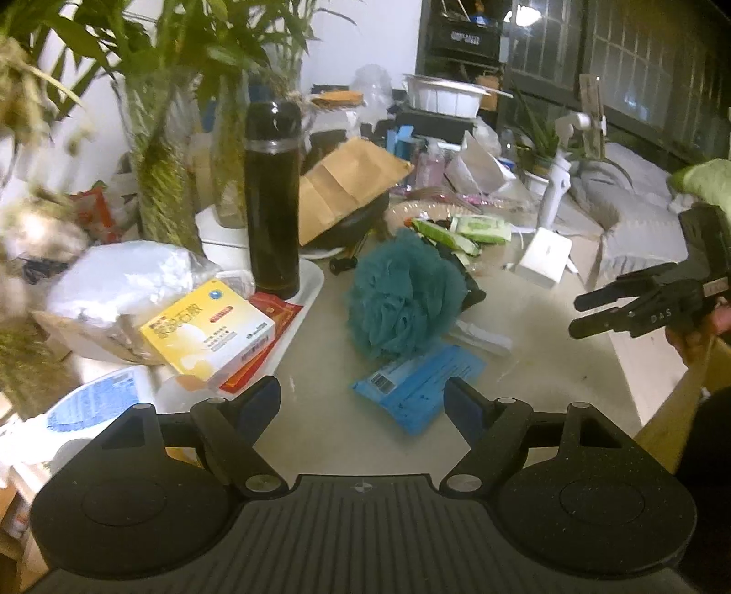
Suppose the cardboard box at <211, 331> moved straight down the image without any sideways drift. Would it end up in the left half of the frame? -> yes
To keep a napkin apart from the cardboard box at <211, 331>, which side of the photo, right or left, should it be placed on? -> right
